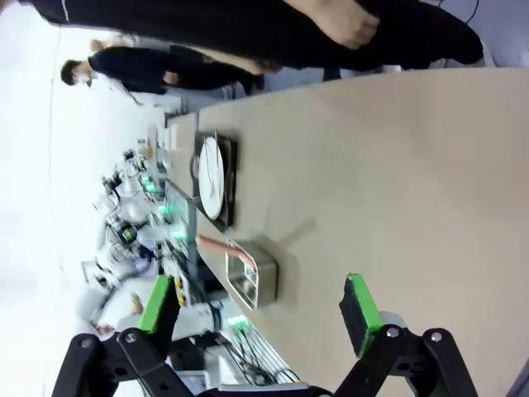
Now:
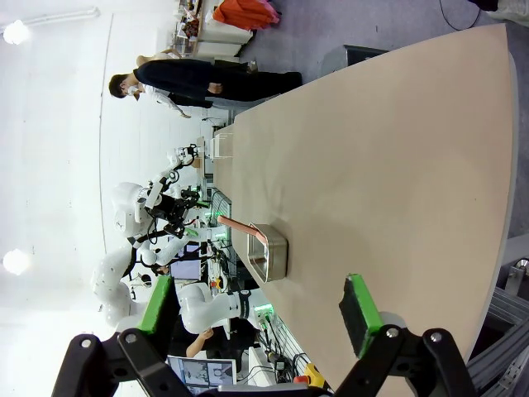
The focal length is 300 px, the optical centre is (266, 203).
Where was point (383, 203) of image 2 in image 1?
[418, 246]
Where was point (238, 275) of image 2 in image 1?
[198, 276]
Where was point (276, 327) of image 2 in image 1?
[252, 340]
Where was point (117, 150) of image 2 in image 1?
[68, 141]
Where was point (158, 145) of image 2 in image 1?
[109, 135]
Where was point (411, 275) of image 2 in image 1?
[449, 326]
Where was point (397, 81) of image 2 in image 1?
[447, 107]
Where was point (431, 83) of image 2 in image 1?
[496, 120]
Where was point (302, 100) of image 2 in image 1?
[300, 105]
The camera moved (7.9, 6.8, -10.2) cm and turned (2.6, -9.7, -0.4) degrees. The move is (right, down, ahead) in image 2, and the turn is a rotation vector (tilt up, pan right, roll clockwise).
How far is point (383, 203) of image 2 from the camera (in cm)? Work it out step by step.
Match in image 1: (418, 246)
Lens distortion: too large to triangulate
Estimated depth: about 39.9 cm
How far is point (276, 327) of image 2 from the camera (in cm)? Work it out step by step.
Match in image 1: (252, 340)
Lens distortion: too large to triangulate
Estimated depth: about 123.6 cm
